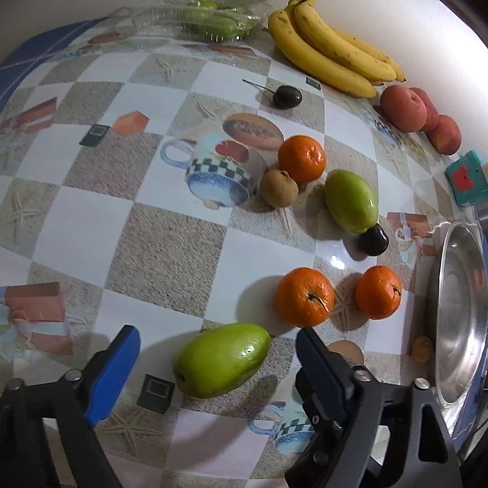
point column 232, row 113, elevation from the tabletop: 0 millimeters
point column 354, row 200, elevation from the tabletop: 31 millimeters
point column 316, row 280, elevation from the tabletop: 27 millimeters
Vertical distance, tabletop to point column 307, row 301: 27 millimeters
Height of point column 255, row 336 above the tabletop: 25 millimeters
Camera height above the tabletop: 140 millimeters
